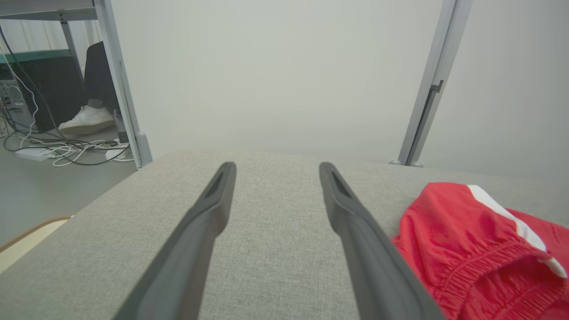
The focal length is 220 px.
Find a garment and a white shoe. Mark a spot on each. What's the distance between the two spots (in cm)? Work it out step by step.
Garment: pixel (99, 88), depth ~ 134.8 cm
White shoe: pixel (94, 119), depth ~ 129.6 cm
Gap across the image ~ 21.0 cm
Depth gap = 134.8 - 129.6 = 5.2 cm
Straight-line distance = sqrt(gap across the image**2 + depth gap**2) = sqrt(21.0**2 + 5.2**2) = 21.6 cm
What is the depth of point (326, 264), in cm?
22.2
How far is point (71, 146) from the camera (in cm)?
116.4
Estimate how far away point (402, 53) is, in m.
0.58
